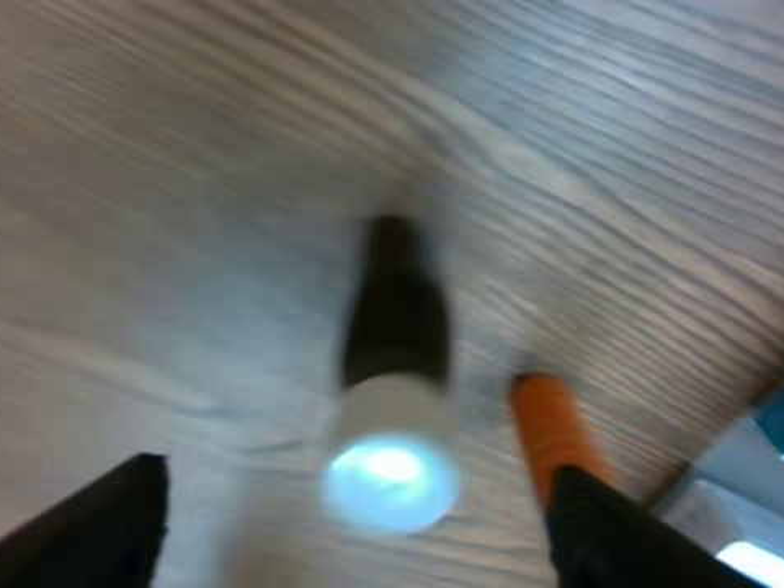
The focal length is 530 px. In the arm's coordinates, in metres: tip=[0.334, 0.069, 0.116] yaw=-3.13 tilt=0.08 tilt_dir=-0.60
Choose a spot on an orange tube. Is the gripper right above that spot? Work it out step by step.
Orange tube: pixel (559, 446)
Where the gripper would land: (357, 433)
Gap right in the image ≈ 0.067 m
Gap up in the image ≈ -0.054 m
Image right, in the arm's axes = (cos(yaw), sin(yaw)) = (cos(-3.13), sin(-3.13)) = (-1.000, -0.012)
Image up, in the arm's axes = (-sin(yaw), cos(yaw)) = (0.012, -1.000)
Move = gap right × image right + gap up × image up = 0.067 × (-1.000, -0.012) + (-0.054) × (0.012, -1.000) = (-0.068, 0.053) m
Goal = tip + move = (0.334, 0.069) + (-0.068, 0.053) = (0.266, 0.122) m
Length of the move = √((-0.068)² + 0.053²) = 0.086 m
Lined up (within 0.02 m)? 0.086 ≥ 0.02, so no
